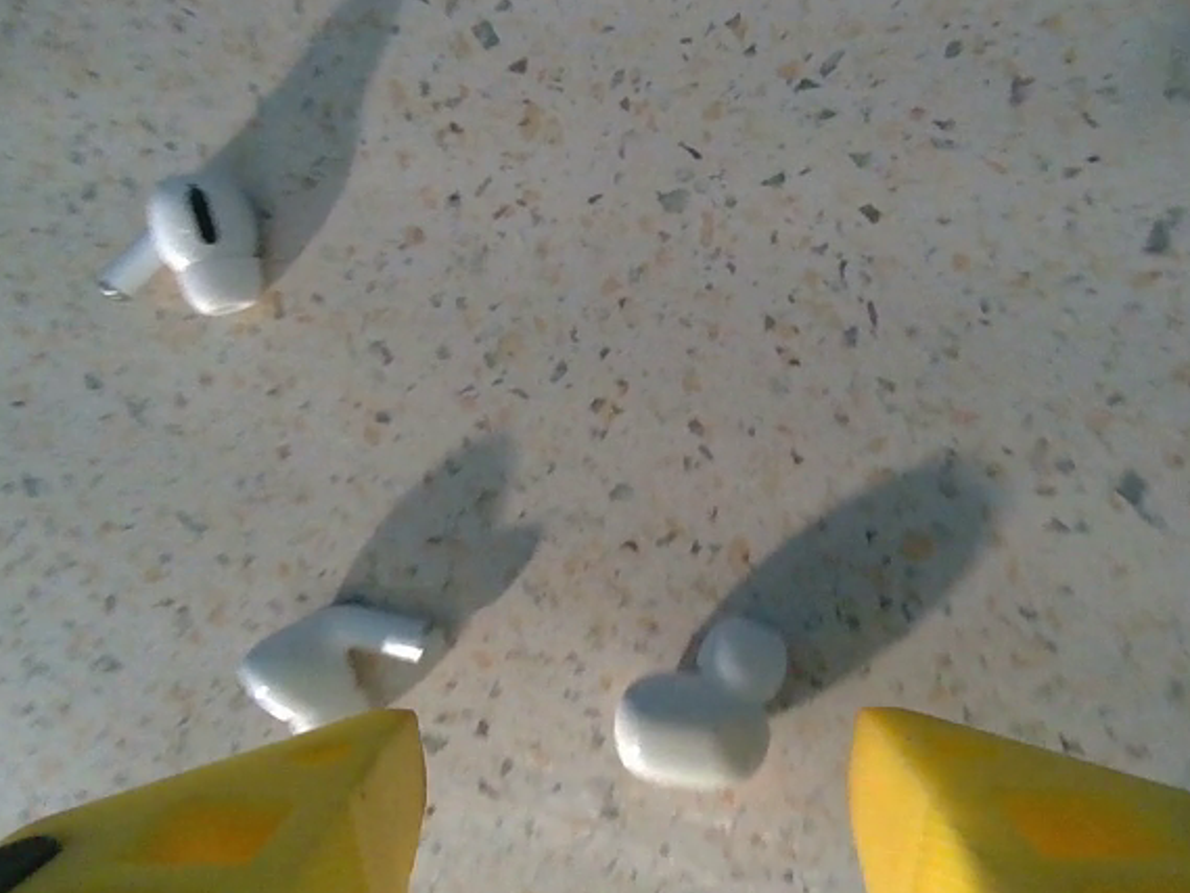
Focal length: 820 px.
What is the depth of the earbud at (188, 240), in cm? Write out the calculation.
Physical size ≈ 1.9 cm
Edges: (180, 288), (200, 173)
Apparent size = sqrt((200 - 180)^2 + (288 - 173)^2) = 117 px
Depth = focal length * physical size / apparent size = 820 * 1.9 / 117 = 13.3 cm
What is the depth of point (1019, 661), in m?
0.11
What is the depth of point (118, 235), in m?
0.15
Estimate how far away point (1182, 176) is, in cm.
9.9
